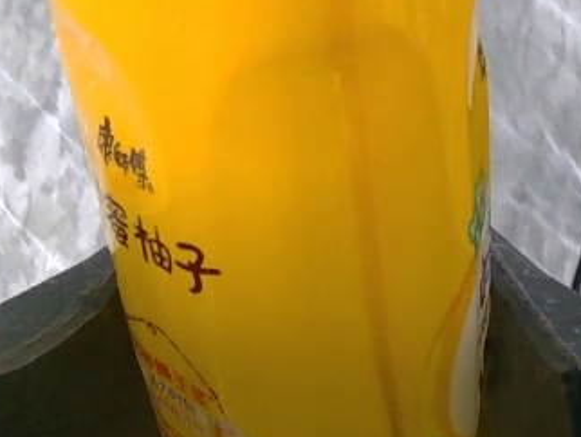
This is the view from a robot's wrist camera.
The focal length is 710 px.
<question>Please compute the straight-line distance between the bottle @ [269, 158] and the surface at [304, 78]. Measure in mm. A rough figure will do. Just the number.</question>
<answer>8</answer>
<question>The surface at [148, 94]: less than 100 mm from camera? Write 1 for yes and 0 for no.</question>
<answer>1</answer>
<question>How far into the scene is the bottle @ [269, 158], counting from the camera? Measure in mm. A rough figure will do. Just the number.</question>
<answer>65</answer>
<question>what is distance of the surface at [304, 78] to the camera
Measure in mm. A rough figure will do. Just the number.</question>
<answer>61</answer>
